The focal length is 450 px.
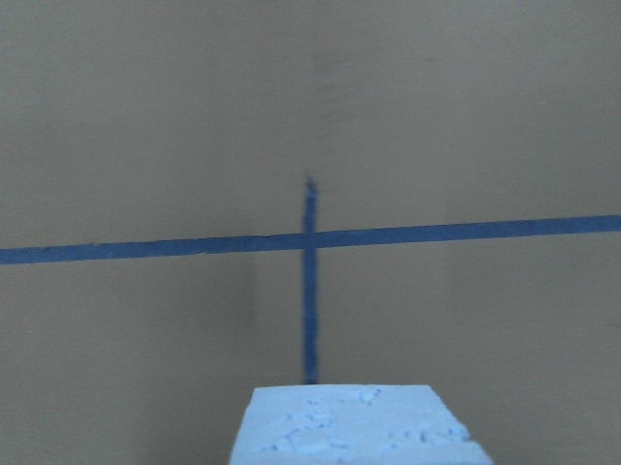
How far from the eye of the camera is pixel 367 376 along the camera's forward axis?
278mm

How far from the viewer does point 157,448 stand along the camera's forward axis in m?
0.279

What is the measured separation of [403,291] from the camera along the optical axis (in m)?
0.280

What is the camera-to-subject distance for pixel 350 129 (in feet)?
0.929

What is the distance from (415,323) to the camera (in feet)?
0.916

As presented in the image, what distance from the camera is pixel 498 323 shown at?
0.279 meters

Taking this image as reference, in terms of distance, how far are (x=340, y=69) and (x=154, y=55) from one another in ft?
0.388

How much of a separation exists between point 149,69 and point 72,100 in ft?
0.176

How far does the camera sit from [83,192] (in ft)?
0.937

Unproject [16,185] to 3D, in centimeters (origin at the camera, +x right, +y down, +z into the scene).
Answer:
(-18.8, -3.1, 28.6)

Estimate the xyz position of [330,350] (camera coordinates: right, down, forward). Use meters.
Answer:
(0.012, 0.072, 0.279)

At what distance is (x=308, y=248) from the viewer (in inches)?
11.03

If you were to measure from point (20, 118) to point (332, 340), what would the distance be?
0.244 meters

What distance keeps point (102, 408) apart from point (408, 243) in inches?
8.54

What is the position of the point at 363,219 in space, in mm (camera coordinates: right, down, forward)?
(33, -9, 281)

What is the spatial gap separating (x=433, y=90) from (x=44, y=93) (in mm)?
248

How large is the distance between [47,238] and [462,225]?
26.1cm

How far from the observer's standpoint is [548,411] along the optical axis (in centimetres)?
27.8
